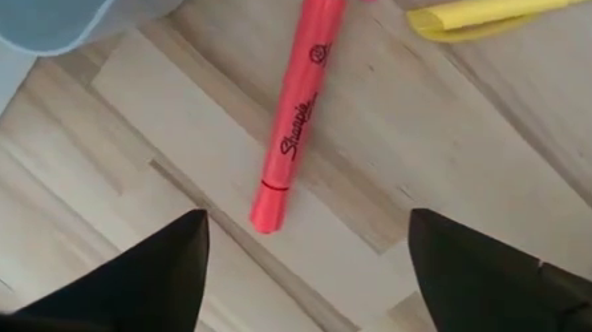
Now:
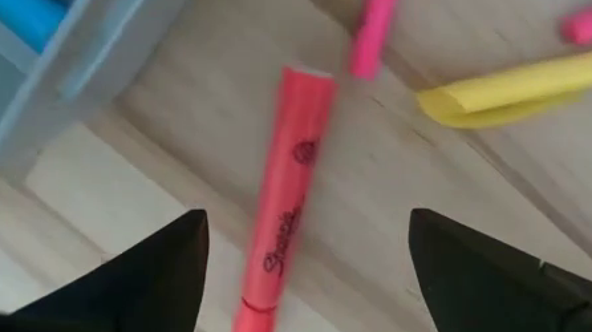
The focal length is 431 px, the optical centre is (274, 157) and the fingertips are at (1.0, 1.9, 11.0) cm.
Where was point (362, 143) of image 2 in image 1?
[363, 56]
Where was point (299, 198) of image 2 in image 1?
[312, 93]
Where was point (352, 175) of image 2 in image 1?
[355, 84]
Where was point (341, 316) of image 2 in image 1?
[340, 204]
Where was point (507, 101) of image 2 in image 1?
[479, 20]
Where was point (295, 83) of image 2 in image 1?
out of view
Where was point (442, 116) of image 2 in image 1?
[426, 31]
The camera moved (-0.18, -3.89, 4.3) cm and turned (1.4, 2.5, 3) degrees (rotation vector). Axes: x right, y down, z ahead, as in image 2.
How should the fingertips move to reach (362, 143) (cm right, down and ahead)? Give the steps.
Match in image 1: (363, 56)
Lens distortion: small
With the camera's turn undone = (363, 56) rotated by (-1.4, -2.5, -3) degrees = (338, 64)
Parallax in y = 64 − 143 = -79 px
Pixels from centre = 64 − 157 = -93 px
Depth = (focal length × move down − pixels from centre × move ahead) ÷ parallax = (431 × (-3.89) − (-93) × 4.3) ÷ (-79) = (-1676.59 − (-399.9)) ÷ (-79) = -1276.69 ÷ (-79) = 16.2 cm
Right of the camera = (x − centre x) × depth ÷ focal length = (362 − 274) × 16.2 ÷ 431 = 3.3 cm
Down from the camera = (y − centre y) × depth ÷ focal length = (143 − 157) × 16.2 ÷ 431 = -0.5 cm
Offset = (right, down, depth) − fingertips = (3.3, -0.5, 16.2) − (1.0, 1.9, 11.0) = (2.3, -2.4, 5.2) cm
Between the fingers? no
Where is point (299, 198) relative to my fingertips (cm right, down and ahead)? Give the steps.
Match in image 1: (312, 93)
Lens distortion: small
With the camera's turn undone = (312, 93) rotated by (-1.4, -2.5, -3) degrees = (290, 102)
Parallax in y = 102 − 198 = -96 px
Pixels from centre = 102 − 157 = -55 px
Depth = (focal length × move down − pixels from centre × move ahead) ÷ parallax = (431 × (-3.89) − (-55) × 4.3) ÷ (-96) = (-1676.59 − (-236.5)) ÷ (-96) = -1440.09 ÷ (-96) = 15.0 cm
Right of the camera = (x − centre x) × depth ÷ focal length = (299 − 274) × 15.0 ÷ 431 = 0.9 cm
Down from the camera = (y − centre y) × depth ÷ focal length = (198 − 157) × 15.0 ÷ 431 = 1.4 cm
Offset = (right, down, depth) − fingertips = (0.9, 1.4, 15.0) − (1.0, 1.9, 11.0) = (-0.1, -0.5, 4.0) cm
Between the fingers? no
